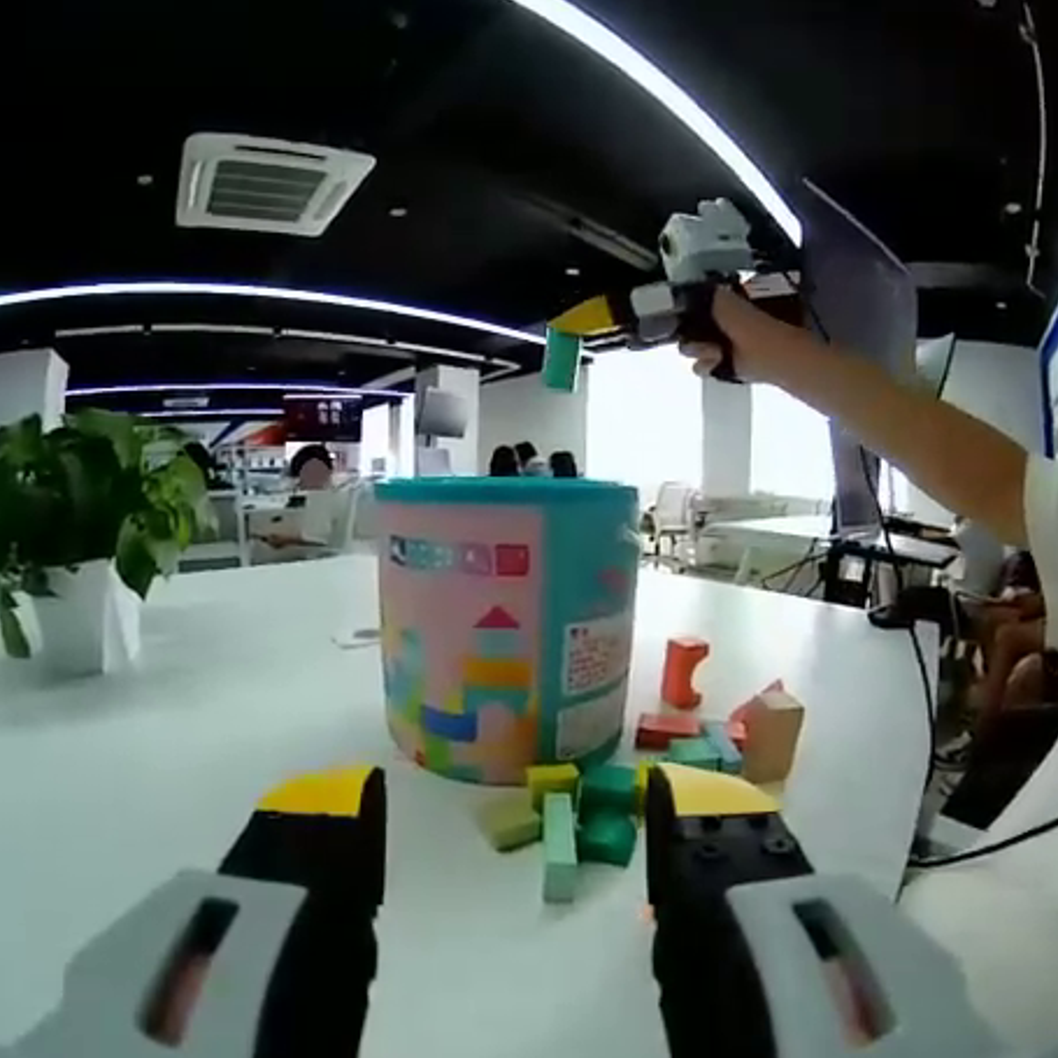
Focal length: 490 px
* **the toy bucket measured width:** 0.171 m
* **deeper object, the toy bucket vs the potted plant:** the potted plant
